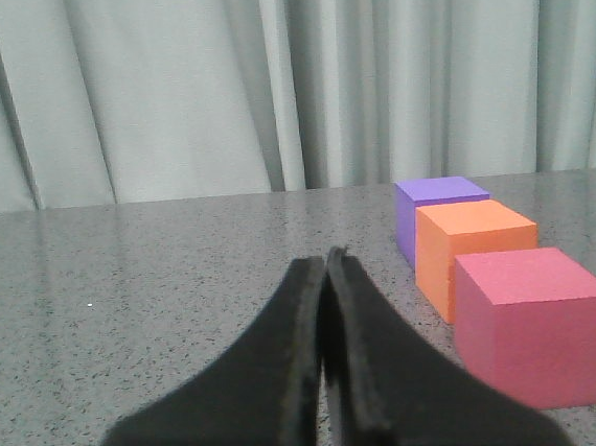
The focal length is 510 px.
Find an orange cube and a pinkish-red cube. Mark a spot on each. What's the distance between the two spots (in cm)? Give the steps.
Orange cube: at (455, 229), depth ≈ 32.3 cm
Pinkish-red cube: at (536, 325), depth ≈ 23.9 cm
Gap in the image plane ≈ 3.8 cm
Depth gap = 32.3 - 23.9 = 8.4 cm
Distance = √(gap in the image plane² + depth gap²) = √(3.8² + 8.4²) = 9.2 cm
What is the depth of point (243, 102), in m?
0.634
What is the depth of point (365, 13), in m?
0.643
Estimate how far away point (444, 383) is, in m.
0.067
